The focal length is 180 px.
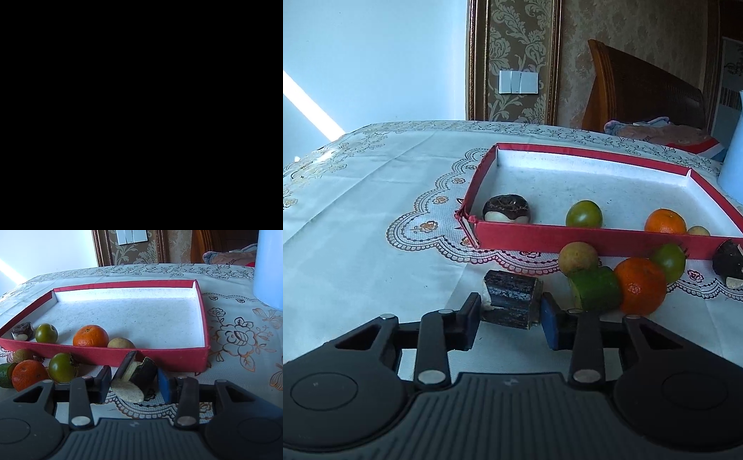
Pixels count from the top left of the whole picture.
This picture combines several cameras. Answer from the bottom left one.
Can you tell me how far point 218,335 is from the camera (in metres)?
0.225

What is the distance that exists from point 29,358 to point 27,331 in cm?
7.8

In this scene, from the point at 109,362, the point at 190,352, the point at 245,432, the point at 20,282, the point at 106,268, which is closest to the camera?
the point at 245,432

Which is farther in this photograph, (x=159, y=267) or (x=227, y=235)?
(x=227, y=235)

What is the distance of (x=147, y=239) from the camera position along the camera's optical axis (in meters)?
0.906

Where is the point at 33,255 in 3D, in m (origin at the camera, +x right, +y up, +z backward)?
(-0.585, 0.471, -0.762)

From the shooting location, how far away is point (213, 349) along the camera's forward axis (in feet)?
0.678

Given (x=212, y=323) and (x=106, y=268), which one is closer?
(x=212, y=323)

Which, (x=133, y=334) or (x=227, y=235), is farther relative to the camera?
(x=227, y=235)

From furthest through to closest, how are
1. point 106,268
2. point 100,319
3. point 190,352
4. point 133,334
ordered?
point 106,268, point 100,319, point 133,334, point 190,352

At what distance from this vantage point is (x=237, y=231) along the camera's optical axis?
1.036 m

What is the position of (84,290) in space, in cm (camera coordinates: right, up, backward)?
(-12.1, 11.4, -35.6)

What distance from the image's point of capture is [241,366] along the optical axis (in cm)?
17.7

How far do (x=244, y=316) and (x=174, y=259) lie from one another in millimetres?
985

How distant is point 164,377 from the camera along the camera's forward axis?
0.115 metres

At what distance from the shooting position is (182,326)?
0.819 feet

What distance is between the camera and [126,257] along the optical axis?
3.009 feet

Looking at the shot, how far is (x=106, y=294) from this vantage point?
0.350 meters

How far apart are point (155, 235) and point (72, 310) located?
83.5 centimetres

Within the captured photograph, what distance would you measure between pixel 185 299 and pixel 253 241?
4.707ft

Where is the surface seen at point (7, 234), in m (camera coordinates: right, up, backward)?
(-0.726, 0.576, -0.627)

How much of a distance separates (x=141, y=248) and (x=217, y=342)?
89.6 centimetres

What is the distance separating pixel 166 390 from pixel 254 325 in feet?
0.664
